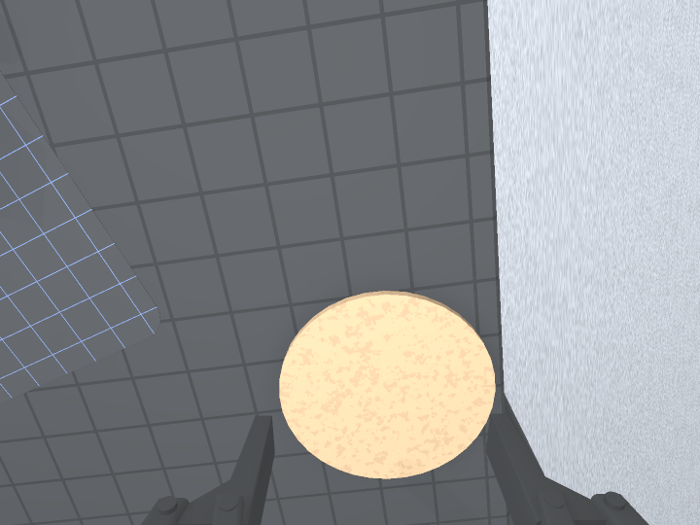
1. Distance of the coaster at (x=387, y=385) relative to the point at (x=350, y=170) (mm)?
~91 mm.
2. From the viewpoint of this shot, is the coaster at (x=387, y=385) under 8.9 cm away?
Nope.
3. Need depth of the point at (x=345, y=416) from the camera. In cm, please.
~20.7 cm.
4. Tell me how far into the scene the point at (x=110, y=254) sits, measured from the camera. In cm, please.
~18.7 cm.
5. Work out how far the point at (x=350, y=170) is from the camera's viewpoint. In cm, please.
~17.5 cm.
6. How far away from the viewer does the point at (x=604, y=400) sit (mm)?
~1060 mm.
